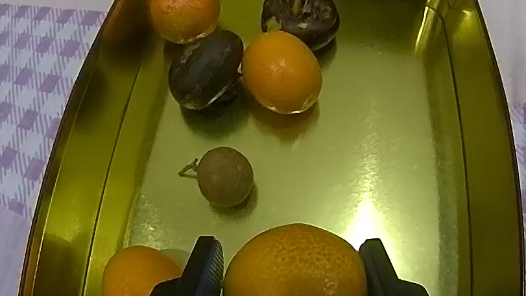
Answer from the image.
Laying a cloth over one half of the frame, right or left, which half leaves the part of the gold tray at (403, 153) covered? right
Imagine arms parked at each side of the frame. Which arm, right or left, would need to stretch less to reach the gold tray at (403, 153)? right
